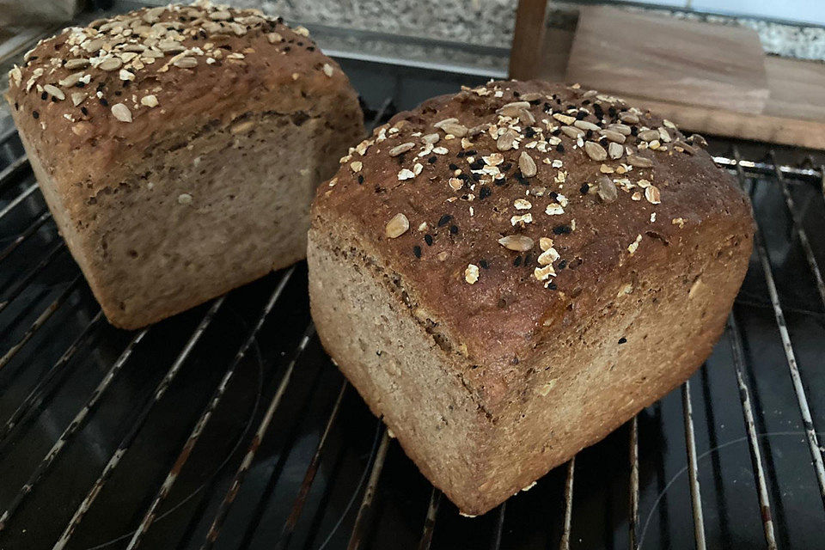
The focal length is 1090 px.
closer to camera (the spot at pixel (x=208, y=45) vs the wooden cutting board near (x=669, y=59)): the spot at pixel (x=208, y=45)
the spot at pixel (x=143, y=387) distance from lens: 21.9 inches
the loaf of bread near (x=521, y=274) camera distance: 17.3 inches
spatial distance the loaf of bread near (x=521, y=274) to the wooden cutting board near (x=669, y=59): 12.9 inches
